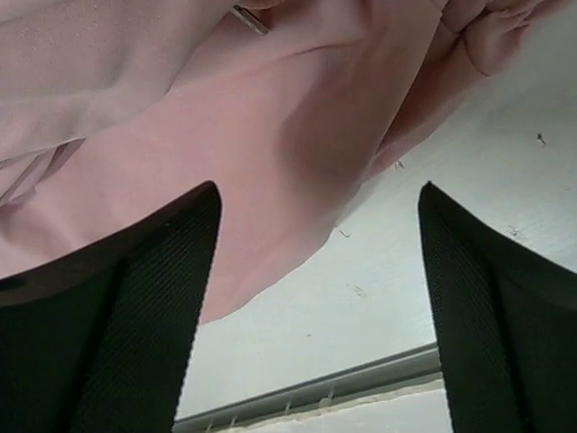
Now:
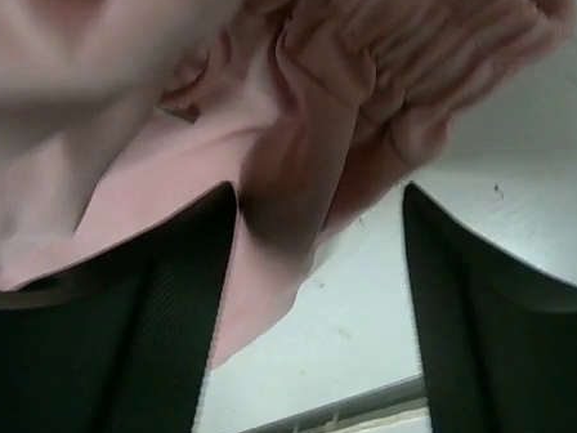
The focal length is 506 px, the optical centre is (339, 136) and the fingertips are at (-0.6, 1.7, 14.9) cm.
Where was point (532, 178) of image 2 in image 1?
out of view
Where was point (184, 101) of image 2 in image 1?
[267, 1]
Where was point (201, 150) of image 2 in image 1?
[260, 71]
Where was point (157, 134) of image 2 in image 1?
[227, 44]
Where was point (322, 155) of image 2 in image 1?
[400, 53]
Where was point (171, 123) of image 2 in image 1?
[245, 30]
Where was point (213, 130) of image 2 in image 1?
[278, 49]
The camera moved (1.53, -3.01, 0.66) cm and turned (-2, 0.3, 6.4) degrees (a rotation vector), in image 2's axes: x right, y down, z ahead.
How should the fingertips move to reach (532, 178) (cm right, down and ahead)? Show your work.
Same point in image 1: out of view, so can't triangulate
Depth by eye: about 15.7 cm
Right of the camera = (x - centre x) * depth / focal length = (532 - 339) * 15.7 / 506 = 6.0 cm
Down from the camera = (y - centre y) * depth / focal length = (178 - 136) * 15.7 / 506 = 1.3 cm
From the fingertips = (right, down, depth) - fingertips = (6.0, 1.3, 15.7) - (-0.6, 1.7, 14.9) = (6.6, -0.4, 0.8) cm
Between the fingers? no
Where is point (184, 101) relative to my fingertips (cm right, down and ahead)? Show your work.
Same point in image 1: (267, 1)
Lens distortion: small
Corrected for the turn = (267, 1) rotated by (2, -0.3, -6.4) degrees = (248, -9)
Shift in y = -9 - 101 = -110 px
Pixels from centre = -9 - 136 = -145 px
Depth = (focal length * move down - pixels from centre * move ahead) / shift = (506 * (-3.01) - (-145) * 0.66) / (-110) = (-1523.06 - (-95.7)) / (-110) = -1427.36 / (-110) = 13.0 cm
Right of the camera = (x - centre x) * depth / focal length = (184 - 339) * 13.0 / 506 = -4.0 cm
Down from the camera = (y - centre y) * depth / focal length = (101 - 136) * 13.0 / 506 = -0.9 cm
From the fingertips = (right, down, depth) - fingertips = (-4.0, -0.9, 13.0) - (-0.6, 1.7, 14.9) = (-3.4, -2.6, -1.9) cm
Between the fingers? no
